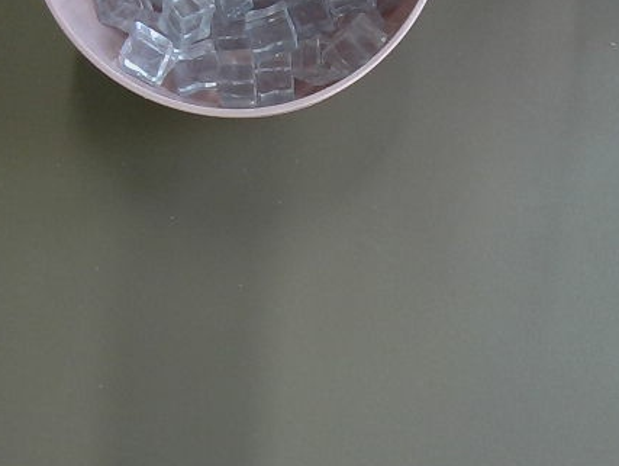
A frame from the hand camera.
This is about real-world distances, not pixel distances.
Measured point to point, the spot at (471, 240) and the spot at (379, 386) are 102 mm apart.
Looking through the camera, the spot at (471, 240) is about 394 mm away.
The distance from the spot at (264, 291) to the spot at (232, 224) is 44 mm.
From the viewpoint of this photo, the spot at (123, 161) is 404 mm away.
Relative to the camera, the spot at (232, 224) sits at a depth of 400 mm.
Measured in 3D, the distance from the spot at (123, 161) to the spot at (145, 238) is 48 mm.
